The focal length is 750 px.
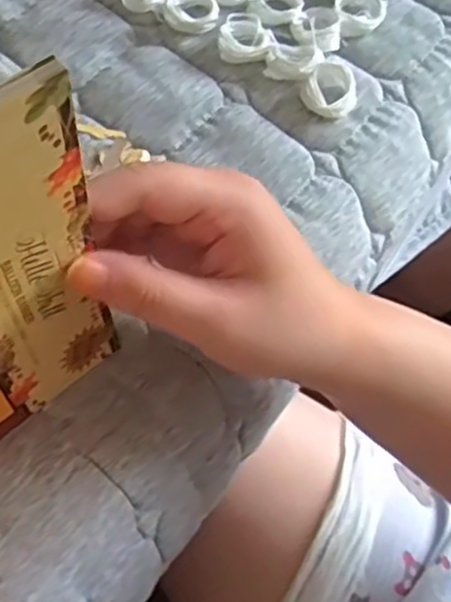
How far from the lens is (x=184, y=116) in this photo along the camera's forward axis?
400mm

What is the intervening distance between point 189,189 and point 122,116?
15.0 cm

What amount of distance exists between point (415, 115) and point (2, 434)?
10.98 inches

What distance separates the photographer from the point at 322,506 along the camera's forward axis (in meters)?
0.53

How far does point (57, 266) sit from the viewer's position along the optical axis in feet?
0.86

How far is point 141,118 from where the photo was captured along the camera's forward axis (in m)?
0.40

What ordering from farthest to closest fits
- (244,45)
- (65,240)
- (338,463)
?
(338,463) > (244,45) > (65,240)

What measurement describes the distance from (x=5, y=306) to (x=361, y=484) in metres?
0.34

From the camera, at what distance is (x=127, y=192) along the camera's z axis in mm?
261

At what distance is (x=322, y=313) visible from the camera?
30.3 centimetres

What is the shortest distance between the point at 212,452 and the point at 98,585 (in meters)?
0.08

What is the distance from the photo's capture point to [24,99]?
0.18 m

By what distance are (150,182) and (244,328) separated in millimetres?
64

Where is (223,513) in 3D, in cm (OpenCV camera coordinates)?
(-0.4, 14.3, 53.8)

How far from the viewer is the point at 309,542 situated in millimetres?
527

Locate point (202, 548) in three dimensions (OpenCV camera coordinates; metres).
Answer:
(-0.018, 0.169, 0.546)

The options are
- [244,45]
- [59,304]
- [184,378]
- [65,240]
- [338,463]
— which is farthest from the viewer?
[338,463]

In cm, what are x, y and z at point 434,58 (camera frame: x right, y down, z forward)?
(12.0, -14.1, 43.7)

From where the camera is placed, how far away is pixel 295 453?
53.7 cm

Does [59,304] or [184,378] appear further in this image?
[184,378]

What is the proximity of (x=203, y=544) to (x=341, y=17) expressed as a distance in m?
0.36

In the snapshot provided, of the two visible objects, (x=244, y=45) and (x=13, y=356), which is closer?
(x=13, y=356)
